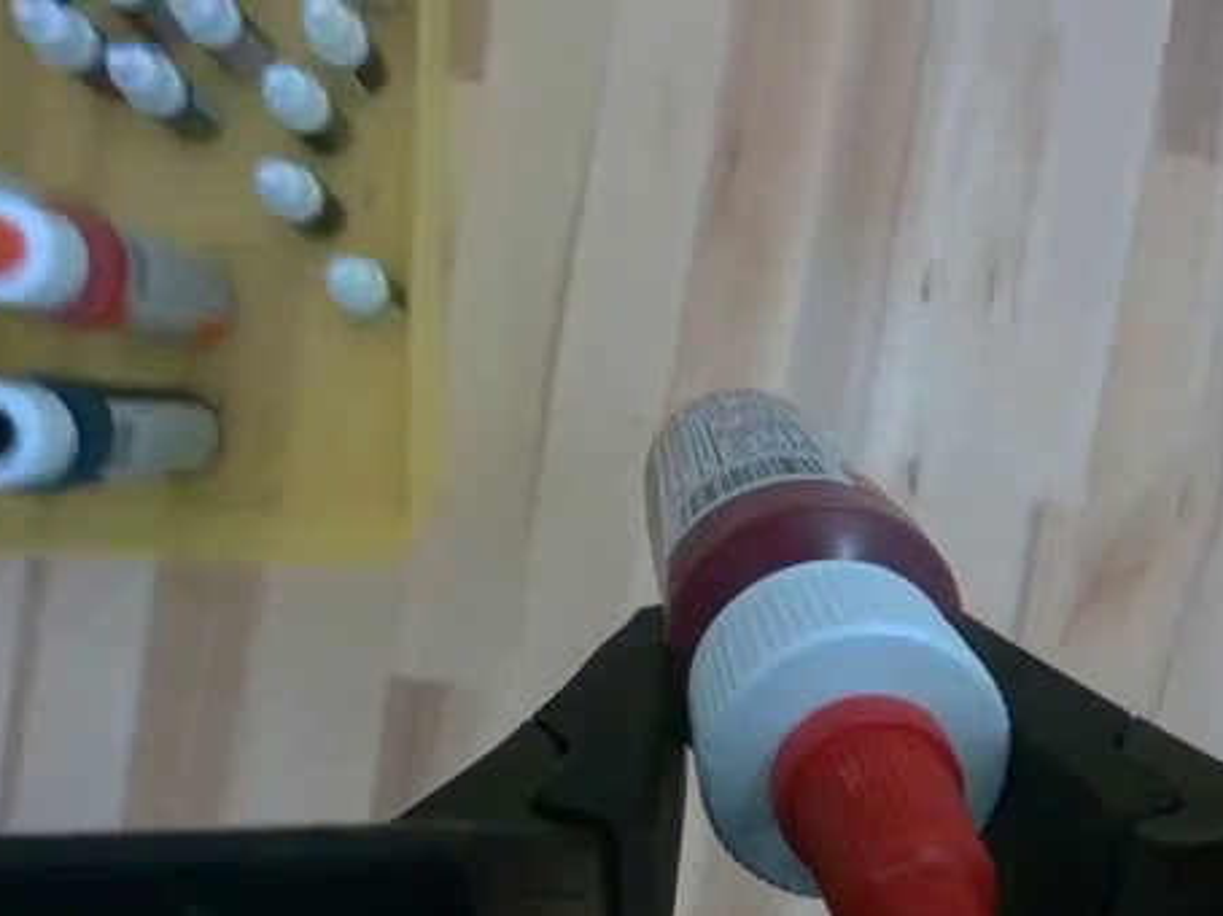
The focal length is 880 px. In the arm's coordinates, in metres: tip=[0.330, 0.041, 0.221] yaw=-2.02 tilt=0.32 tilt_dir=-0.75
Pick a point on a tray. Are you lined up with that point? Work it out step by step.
Tray: at (257, 518)
Going straight down, the gripper lands at: (800, 637)
Error right in the picture ≈ -0.161 m
Error up in the picture ≈ -0.003 m
Picture right, in the arm's axes = (cos(yaw), sin(yaw)) = (cos(-2.02), sin(-2.02)) = (-0.434, -0.901)
Picture up, in the arm's axes = (-sin(yaw), cos(yaw)) = (0.901, -0.434)
Move = error right * picture right + error up * picture up = -0.161 * (-0.434, -0.901) + (-0.003) * (0.901, -0.434) = (0.067, 0.146) m
Target = tip + move = (0.330, 0.041) + (0.067, 0.146) = (0.397, 0.187) m
Length of the move = sqrt(0.067^2 + 0.146^2) = 0.161 m
Lined up (within 0.02 m)? 0.161 >= 0.02, so no
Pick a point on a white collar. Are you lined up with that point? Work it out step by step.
White collar: at (779, 672)
Going straight down, the gripper lands at: (800, 637)
Error right in the picture ≈ -0.007 m
Error up in the picture ≈ 0.003 m
Picture right, in the arm's axes = (cos(yaw), sin(yaw)) = (cos(-2.02), sin(-2.02)) = (-0.434, -0.901)
Picture up, in the arm's axes = (-sin(yaw), cos(yaw)) = (0.901, -0.434)
Move = error right * picture right + error up * picture up = -0.007 * (-0.434, -0.901) + 0.003 * (0.901, -0.434) = (0.006, 0.005) m
Target = tip + move = (0.330, 0.041) + (0.006, 0.005) = (0.336, 0.046) m
Length of the move = sqrt(0.006^2 + 0.005^2) = 0.008 m
Lined up (within 0.02 m)? 0.008 < 0.02, so yes
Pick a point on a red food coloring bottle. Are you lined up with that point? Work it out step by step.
Red food coloring bottle: at (790, 550)
Going straight down, the gripper lands at: (800, 637)
Error right in the picture ≈ -0.004 m
Error up in the picture ≈ 0.013 m
Picture right, in the arm's axes = (cos(yaw), sin(yaw)) = (cos(-2.02), sin(-2.02)) = (-0.434, -0.901)
Picture up, in the arm's axes = (-sin(yaw), cos(yaw)) = (0.901, -0.434)
Move = error right * picture right + error up * picture up = -0.004 * (-0.434, -0.901) + 0.013 * (0.901, -0.434) = (0.013, -0.002) m
Target = tip + move = (0.330, 0.041) + (0.013, -0.002) = (0.343, 0.039) m
Length of the move = sqrt(0.013^2 + (-0.002)^2) = 0.013 m
Lined up (within 0.02 m)? 0.013 < 0.02, so yes
